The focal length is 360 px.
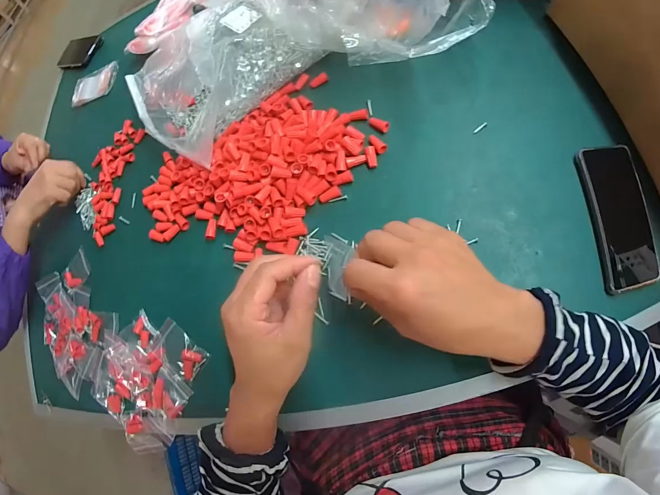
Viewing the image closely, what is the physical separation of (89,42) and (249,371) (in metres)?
0.765

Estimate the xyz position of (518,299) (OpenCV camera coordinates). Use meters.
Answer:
(0.125, 0.037, 0.213)

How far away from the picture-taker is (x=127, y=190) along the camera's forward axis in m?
0.443

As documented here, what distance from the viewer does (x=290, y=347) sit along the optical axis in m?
0.253

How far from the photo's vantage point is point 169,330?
377 millimetres

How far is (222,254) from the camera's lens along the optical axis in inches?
15.42

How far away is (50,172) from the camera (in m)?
0.394

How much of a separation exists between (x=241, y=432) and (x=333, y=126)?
318 millimetres

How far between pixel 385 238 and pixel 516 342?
0.116 metres

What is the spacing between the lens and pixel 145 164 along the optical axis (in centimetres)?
44.8

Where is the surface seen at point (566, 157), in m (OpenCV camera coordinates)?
(0.263, -0.097, 0.326)

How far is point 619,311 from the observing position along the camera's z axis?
27.2 cm

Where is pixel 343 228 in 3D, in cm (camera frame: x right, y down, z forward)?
(1.4, -1.9, 36.5)

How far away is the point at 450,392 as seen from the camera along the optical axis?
298 mm

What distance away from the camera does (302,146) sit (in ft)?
1.224
